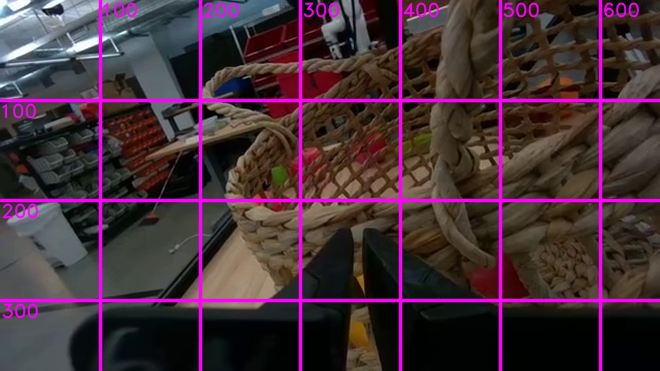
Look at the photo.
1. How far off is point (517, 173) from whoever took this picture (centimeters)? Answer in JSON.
{"estimate_cm": 9.5}
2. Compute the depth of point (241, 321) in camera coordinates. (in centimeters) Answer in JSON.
{"estimate_cm": 3.4}
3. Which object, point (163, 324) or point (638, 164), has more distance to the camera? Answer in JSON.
{"estimate": "point (638, 164)"}
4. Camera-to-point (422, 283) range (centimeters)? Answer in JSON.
{"estimate_cm": 6.8}
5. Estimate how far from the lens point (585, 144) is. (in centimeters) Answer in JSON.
{"estimate_cm": 9.5}
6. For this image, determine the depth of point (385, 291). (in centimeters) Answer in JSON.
{"estimate_cm": 8.0}
